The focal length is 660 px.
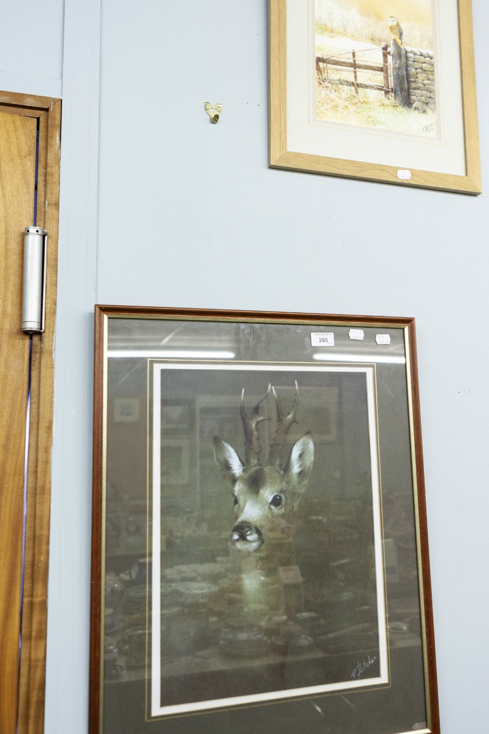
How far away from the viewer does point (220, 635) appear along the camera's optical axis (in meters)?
1.08

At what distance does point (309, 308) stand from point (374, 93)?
47 centimetres

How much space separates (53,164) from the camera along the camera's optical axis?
1.09m

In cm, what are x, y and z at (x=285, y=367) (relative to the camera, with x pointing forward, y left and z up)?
(116, -7, 0)

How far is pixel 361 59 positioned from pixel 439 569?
3.30 ft

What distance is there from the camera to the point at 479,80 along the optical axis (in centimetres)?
141

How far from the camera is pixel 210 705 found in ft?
3.49

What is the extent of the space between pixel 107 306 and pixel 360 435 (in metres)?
0.50

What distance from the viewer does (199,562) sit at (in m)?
1.08

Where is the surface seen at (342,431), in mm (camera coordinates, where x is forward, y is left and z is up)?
(1189, -177, -116)

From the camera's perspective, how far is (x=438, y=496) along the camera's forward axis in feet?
4.12

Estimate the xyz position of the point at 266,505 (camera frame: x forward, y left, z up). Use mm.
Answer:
(1131, -39, -234)

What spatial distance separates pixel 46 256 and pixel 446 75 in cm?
92

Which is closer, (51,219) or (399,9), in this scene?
(51,219)

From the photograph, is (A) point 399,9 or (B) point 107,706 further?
(A) point 399,9

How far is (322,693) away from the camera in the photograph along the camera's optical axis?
3.69 feet

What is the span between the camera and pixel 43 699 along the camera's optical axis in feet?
3.28

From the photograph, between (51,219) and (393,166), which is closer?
(51,219)

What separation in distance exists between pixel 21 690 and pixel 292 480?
52cm

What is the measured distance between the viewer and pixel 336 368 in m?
1.20

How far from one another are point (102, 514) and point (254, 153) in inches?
27.3
